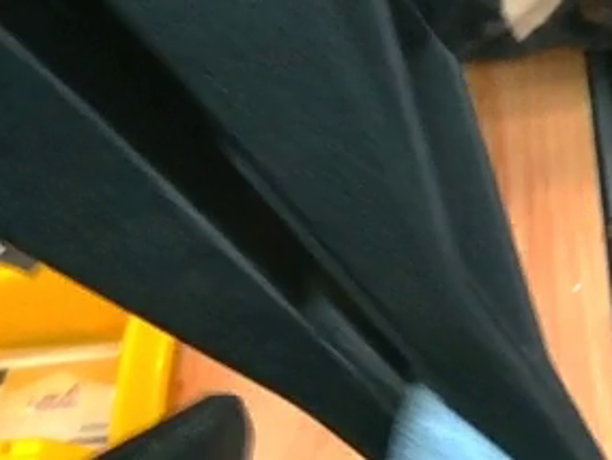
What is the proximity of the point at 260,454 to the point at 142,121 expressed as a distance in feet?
1.557

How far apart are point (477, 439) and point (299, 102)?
3.5 cm

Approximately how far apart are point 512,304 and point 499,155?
510 millimetres

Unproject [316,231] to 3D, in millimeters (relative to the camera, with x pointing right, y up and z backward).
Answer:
(1, 0, -82)

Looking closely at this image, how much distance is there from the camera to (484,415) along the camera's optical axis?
8.6 centimetres

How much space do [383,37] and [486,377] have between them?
0.112 feet

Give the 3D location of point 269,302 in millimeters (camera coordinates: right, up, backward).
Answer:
(-3, -6, -83)

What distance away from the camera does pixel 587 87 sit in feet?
2.044

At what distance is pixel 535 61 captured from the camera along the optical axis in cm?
64.5

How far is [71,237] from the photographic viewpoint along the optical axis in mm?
82

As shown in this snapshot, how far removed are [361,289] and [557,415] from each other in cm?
2.4

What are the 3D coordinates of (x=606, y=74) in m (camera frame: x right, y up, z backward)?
(0.206, 0.108, -0.620)

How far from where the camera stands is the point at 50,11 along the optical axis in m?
0.080

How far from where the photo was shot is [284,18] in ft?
0.252

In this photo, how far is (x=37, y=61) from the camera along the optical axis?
0.251 feet

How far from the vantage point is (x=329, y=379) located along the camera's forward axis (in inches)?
3.37

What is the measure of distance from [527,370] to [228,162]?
0.112 feet

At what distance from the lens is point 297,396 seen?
0.087 m

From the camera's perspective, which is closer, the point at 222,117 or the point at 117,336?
the point at 222,117
